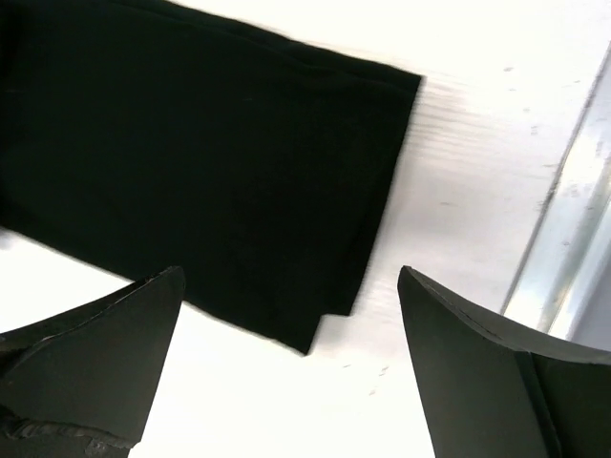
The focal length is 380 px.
How far is the surface at (261, 188) located from the surface at (132, 156)?
0.083 metres
Between the surface at (585, 190) and the surface at (177, 394), which is further from where the shot was taken?
The surface at (177, 394)
camera to the surface at (132, 156) distance pls
0.224 metres
